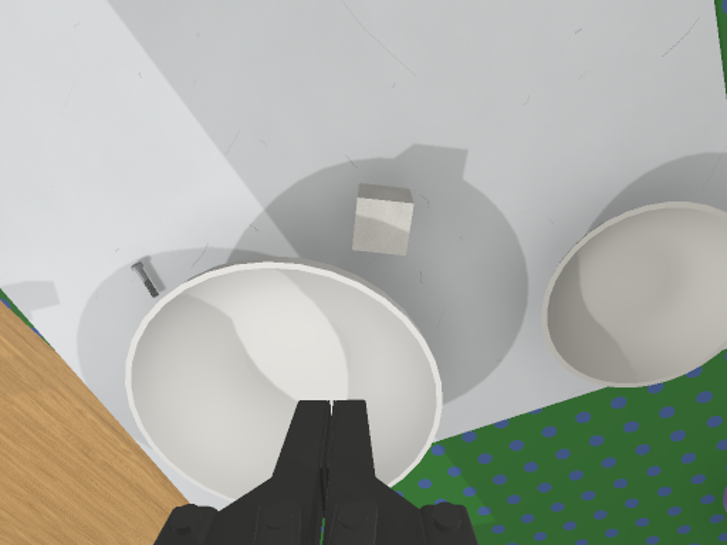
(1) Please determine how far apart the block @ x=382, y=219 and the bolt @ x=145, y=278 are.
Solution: Just about 14 centimeters.
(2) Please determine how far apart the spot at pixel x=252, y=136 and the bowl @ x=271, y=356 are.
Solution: Just about 13 centimeters.
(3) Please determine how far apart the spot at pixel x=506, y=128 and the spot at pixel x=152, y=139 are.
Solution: Just about 18 centimeters.
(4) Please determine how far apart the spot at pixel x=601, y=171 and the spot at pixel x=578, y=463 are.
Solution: Just about 21 centimeters.
